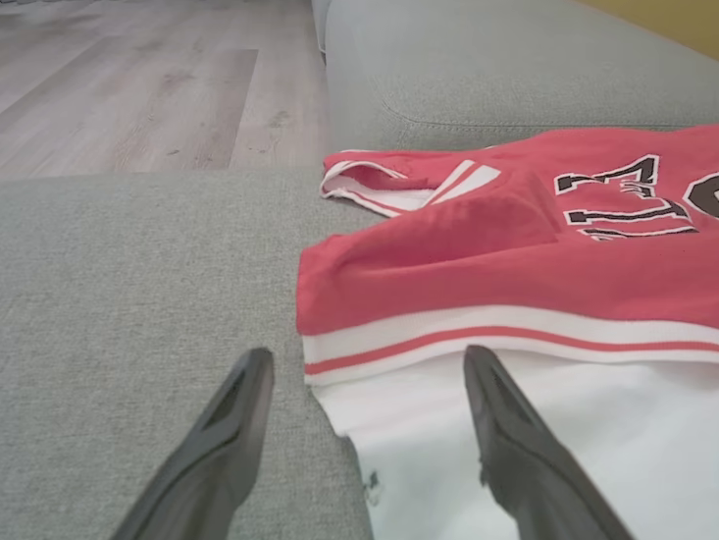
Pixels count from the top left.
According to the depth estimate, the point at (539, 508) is 69 millimeters from the camera.
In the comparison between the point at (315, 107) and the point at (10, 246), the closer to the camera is the point at (10, 246).
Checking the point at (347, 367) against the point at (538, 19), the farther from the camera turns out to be the point at (538, 19).
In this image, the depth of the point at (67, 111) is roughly 1470 millimeters.
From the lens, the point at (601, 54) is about 621 millimeters away.
